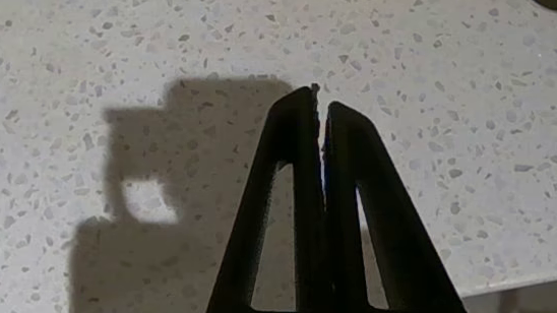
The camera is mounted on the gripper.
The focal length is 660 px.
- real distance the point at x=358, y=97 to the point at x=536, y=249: 8.8 centimeters.
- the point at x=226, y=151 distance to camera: 25.4 centimeters.
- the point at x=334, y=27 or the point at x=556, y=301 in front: The point at x=334, y=27.
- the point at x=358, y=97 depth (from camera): 26.5 centimeters.
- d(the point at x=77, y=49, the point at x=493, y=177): 17.1 centimeters.
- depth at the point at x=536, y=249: 25.0 centimeters.
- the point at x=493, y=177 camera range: 25.9 centimeters.
